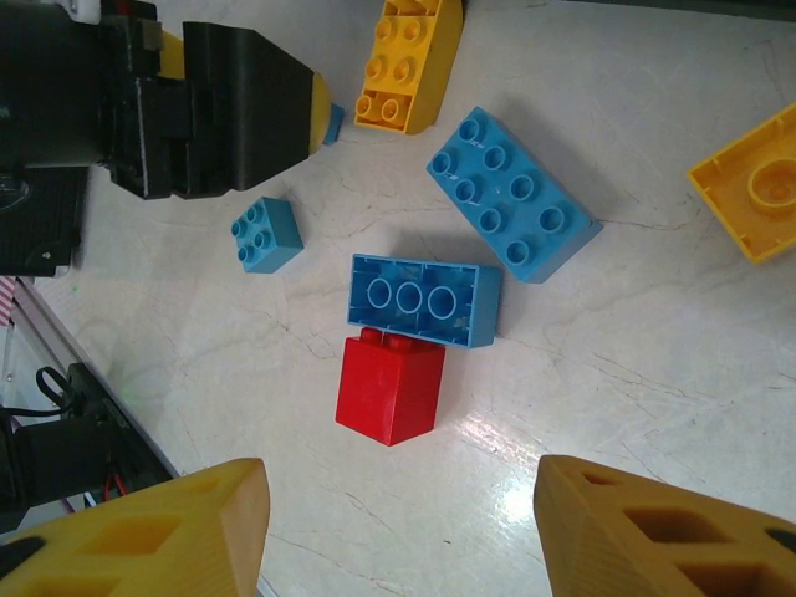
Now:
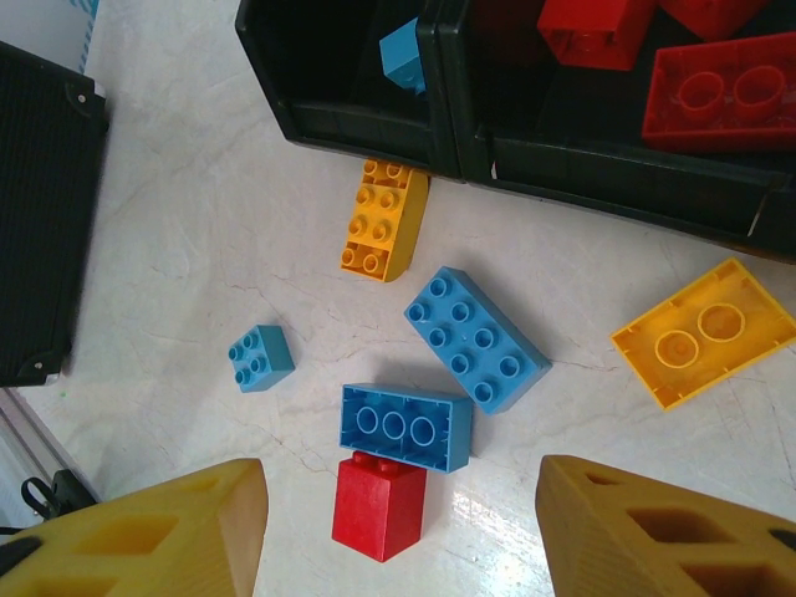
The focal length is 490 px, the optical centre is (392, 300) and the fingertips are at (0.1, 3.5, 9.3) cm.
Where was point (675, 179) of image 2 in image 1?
out of view
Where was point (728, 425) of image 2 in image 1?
out of view
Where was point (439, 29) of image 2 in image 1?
out of view
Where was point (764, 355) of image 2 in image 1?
out of view
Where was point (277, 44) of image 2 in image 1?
out of view
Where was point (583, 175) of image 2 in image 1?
out of view
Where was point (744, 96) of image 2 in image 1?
out of view
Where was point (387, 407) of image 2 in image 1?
[402, 278]
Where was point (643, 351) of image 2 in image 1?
[731, 188]
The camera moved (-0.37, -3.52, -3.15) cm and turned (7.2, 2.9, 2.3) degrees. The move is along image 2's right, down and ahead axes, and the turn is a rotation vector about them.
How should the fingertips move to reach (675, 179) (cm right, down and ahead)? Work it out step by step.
In image 1: out of view, so can't triangulate
Estimated depth ≈ 15.2 cm
Right of the camera = (x − centre x) × depth ÷ focal length = (675 − 392) × 15.2 ÷ 490 = 8.8 cm
Down from the camera = (y − centre y) × depth ÷ focal length = (179 − 300) × 15.2 ÷ 490 = -3.8 cm
Offset = (right, down, depth) − fingertips = (8.8, -3.8, 15.2) − (0.1, 3.5, 9.3) = (8.7, -7.3, 5.9) cm
Is that point where the fingertips would close? no
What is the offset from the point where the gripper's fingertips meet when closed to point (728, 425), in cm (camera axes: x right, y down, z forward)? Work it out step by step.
In image 1: out of view, so can't triangulate
Estimated depth ≈ 17.5 cm
Right of the camera ≈ 12.2 cm
Down from the camera ≈ 4.5 cm
Offset = (right, down, depth) − fingertips = (12.2, 4.5, 17.5) − (0.1, 3.5, 9.3) = (12.1, 1.0, 8.2) cm
Is that point where the fingertips would close? no
